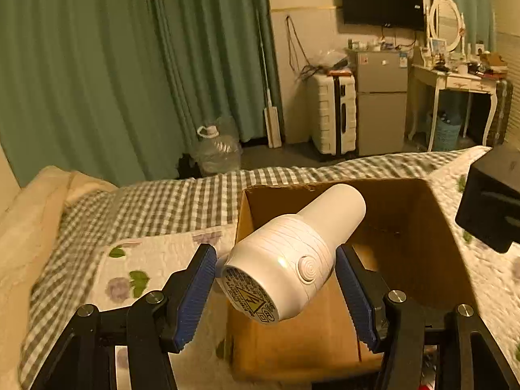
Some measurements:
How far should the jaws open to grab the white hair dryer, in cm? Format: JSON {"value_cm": 3.7}
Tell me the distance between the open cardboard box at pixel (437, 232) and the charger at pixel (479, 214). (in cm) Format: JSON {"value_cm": 16.7}
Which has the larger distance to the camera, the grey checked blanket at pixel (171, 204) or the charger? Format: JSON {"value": "grey checked blanket"}
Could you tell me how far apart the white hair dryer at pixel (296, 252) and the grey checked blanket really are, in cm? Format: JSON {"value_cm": 39.1}
